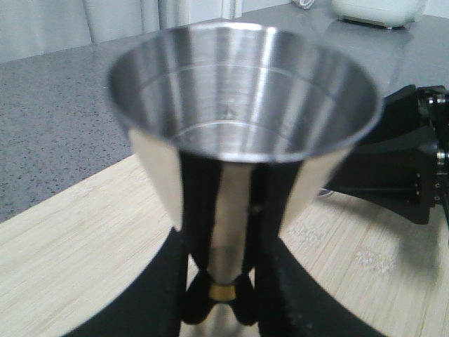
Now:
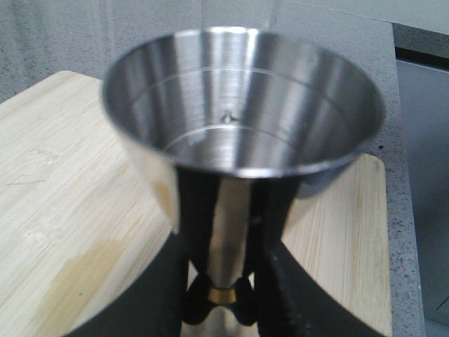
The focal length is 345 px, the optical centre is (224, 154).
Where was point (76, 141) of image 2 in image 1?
hidden
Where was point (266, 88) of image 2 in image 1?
moved
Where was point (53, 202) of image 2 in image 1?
hidden
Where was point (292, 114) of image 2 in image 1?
moved
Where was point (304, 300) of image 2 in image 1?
on the gripper
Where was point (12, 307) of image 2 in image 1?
hidden
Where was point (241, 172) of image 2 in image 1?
moved
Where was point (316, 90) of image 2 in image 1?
moved
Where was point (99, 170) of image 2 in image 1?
hidden
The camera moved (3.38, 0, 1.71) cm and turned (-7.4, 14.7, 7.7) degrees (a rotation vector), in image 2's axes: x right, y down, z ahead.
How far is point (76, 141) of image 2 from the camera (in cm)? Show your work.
Same point in image 1: hidden, so can't triangulate
Depth by eye ~ 23.6 cm
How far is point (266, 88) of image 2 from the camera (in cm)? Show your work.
Same point in image 1: it moved, so can't triangulate
Depth by eye ~ 11.4 cm
